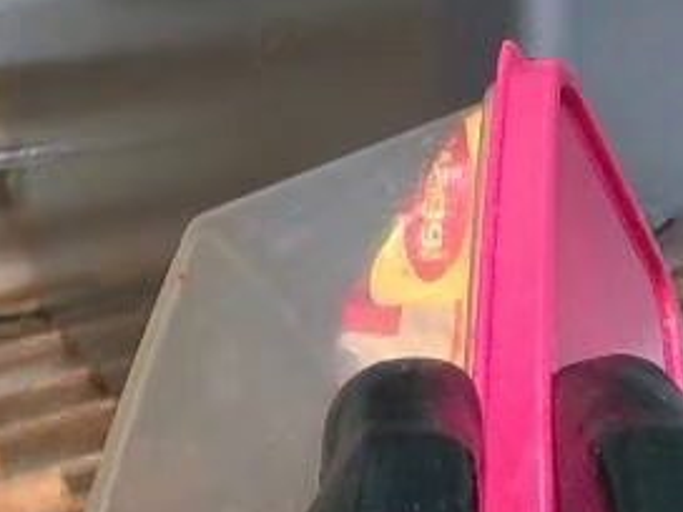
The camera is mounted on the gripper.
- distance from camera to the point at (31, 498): 409 mm
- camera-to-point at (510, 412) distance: 92 mm
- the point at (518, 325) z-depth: 104 mm
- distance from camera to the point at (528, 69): 150 mm
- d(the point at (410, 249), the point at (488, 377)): 47 mm
